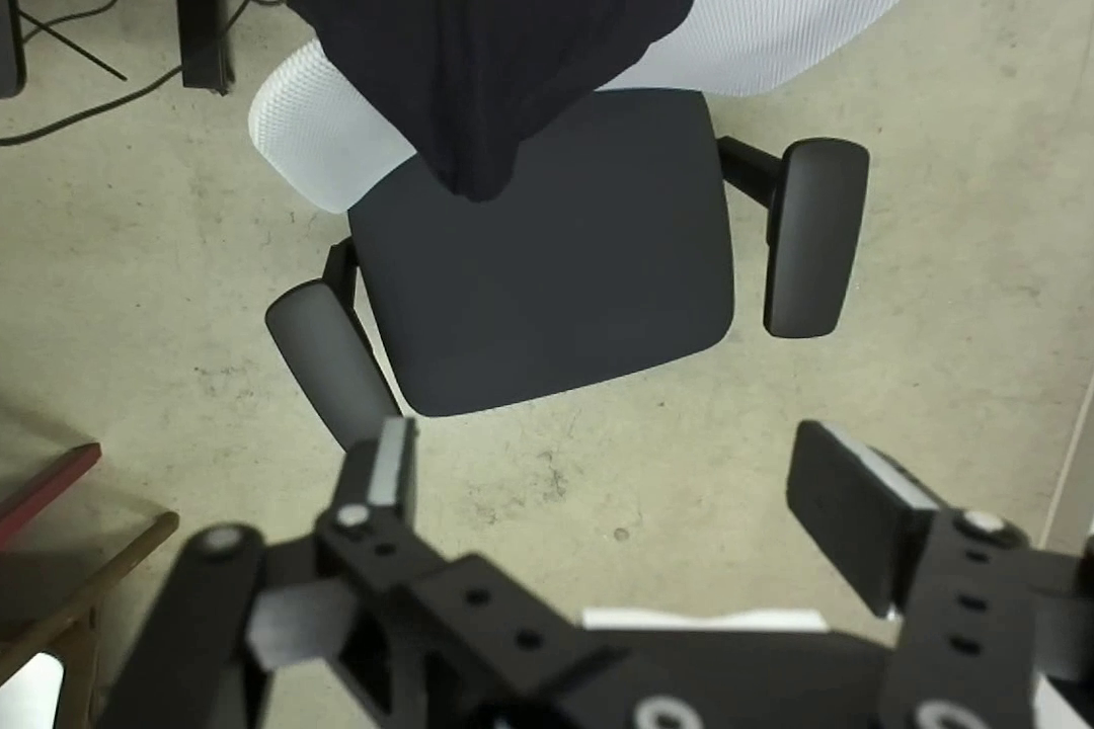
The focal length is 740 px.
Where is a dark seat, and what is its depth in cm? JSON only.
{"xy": [554, 287], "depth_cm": 103.1}
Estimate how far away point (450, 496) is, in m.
1.636
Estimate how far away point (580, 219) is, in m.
0.993
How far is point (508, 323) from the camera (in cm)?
104.8
